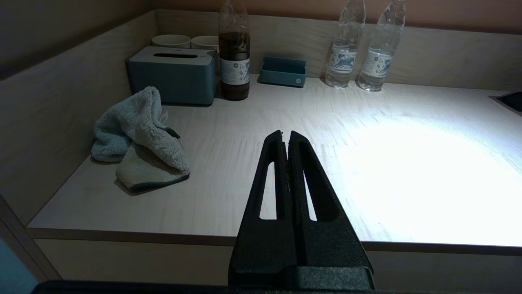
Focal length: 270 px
<question>Does the fluffy grey cloth at <129, 128> have a width larger than 5.6 cm? True or false?</question>
<answer>true</answer>
<question>Say the depth of the fluffy grey cloth at <129, 128>.</question>
<answer>38.1 cm</answer>
